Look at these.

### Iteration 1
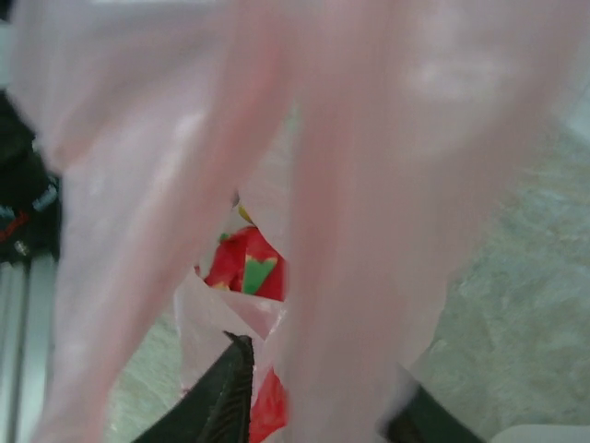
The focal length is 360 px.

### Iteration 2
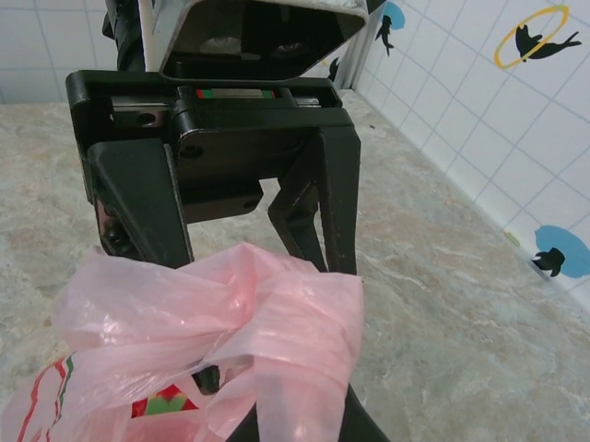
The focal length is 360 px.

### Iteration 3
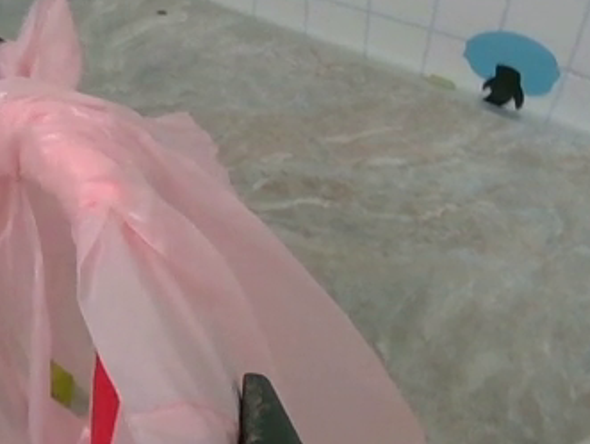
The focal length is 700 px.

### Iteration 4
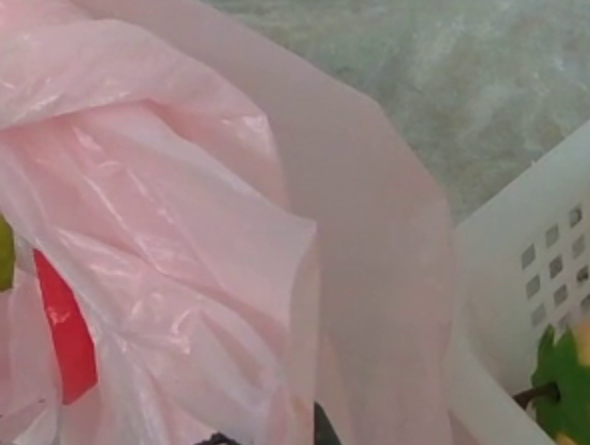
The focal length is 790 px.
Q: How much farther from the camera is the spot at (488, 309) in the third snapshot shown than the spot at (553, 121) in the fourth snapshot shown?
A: 10 centimeters
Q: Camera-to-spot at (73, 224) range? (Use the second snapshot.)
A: 42 centimeters
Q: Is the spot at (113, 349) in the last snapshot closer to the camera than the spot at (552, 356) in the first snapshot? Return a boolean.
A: true
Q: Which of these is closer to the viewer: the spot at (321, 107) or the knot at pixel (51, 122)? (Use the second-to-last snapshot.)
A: the knot at pixel (51, 122)
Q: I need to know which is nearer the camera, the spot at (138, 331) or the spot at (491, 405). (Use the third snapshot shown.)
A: the spot at (138, 331)
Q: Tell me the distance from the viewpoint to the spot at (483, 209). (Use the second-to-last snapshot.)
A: 55 centimeters
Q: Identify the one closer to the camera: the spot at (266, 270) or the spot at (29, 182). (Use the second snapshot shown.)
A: the spot at (266, 270)
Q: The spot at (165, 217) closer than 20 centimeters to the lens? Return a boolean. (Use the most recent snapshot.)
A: true
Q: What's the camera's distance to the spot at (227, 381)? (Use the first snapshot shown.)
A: 7 centimeters
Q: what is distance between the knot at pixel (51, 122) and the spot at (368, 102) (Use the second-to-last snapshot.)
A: 55 centimeters
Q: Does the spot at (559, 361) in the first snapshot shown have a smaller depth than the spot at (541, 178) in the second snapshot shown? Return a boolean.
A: true
